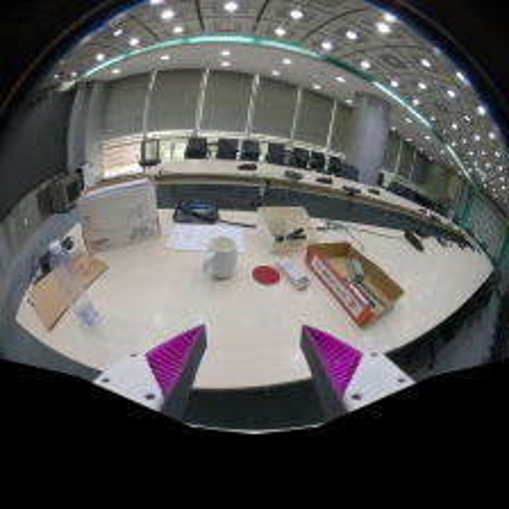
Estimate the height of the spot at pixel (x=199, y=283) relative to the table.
0.0 cm

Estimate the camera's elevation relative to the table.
40.2 cm

